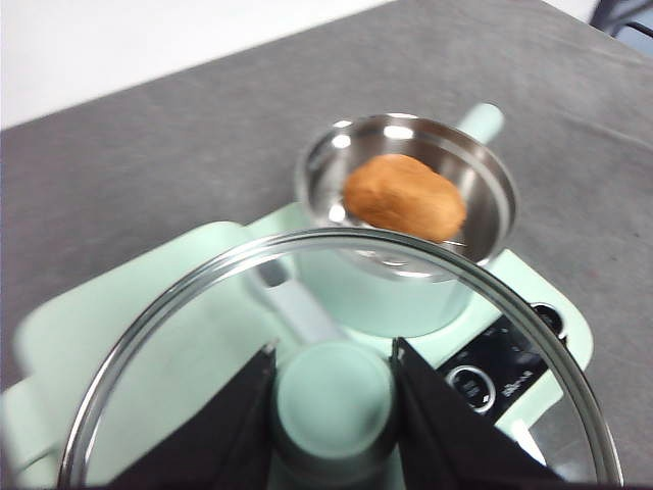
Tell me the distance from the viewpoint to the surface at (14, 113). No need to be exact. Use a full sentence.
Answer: The camera is separated from the surface at (14, 113) by 52 centimetres.
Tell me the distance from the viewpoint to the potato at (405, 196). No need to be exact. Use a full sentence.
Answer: The camera is separated from the potato at (405, 196) by 33 centimetres.
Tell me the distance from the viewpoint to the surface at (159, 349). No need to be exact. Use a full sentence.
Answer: The camera is separated from the surface at (159, 349) by 30 centimetres.
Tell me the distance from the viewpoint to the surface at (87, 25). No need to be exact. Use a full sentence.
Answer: The camera is separated from the surface at (87, 25) by 51 centimetres.
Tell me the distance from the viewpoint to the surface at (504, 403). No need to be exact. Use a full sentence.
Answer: The camera is separated from the surface at (504, 403) by 32 centimetres.
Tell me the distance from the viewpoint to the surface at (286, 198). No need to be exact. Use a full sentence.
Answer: The camera is separated from the surface at (286, 198) by 49 centimetres.
